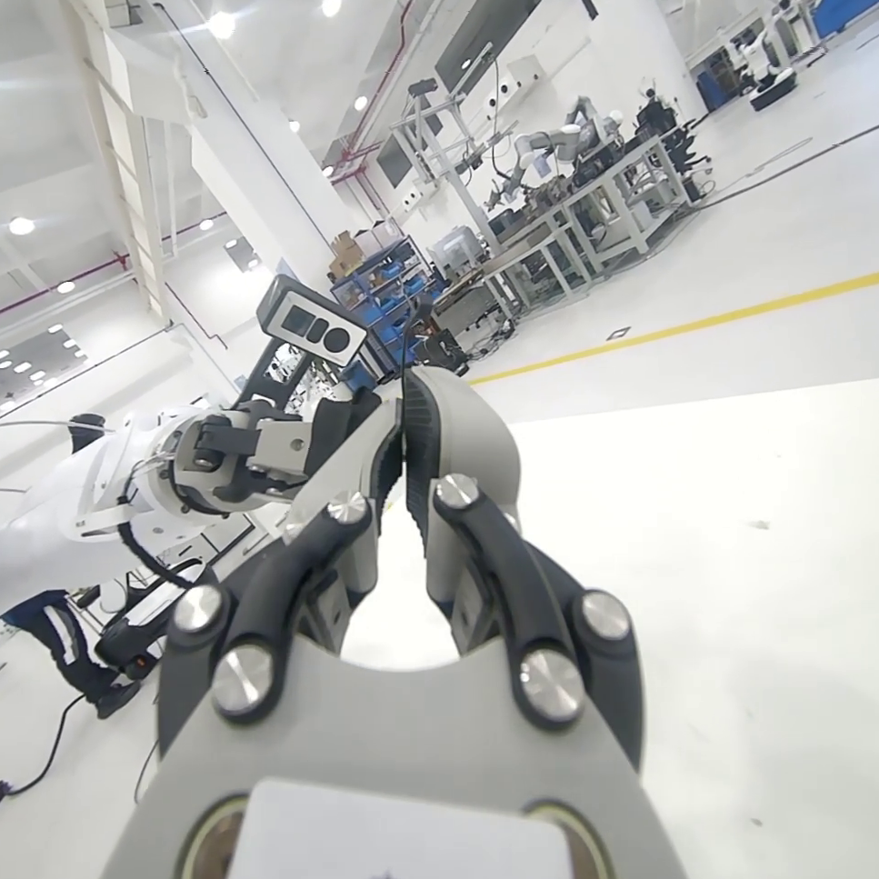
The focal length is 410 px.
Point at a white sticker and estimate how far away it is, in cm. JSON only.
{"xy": [312, 844], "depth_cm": 4.3}
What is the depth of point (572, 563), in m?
0.379
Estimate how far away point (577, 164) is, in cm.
348.5
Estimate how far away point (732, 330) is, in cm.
179.2
